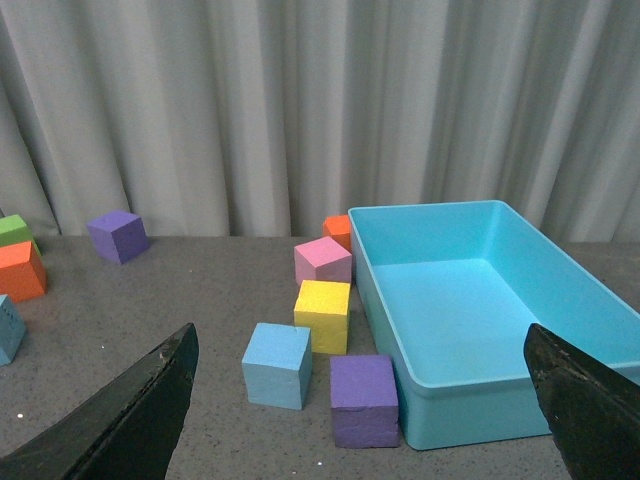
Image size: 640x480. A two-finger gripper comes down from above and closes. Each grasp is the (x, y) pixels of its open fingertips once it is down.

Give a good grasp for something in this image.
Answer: [[237, 367], [319, 371]]

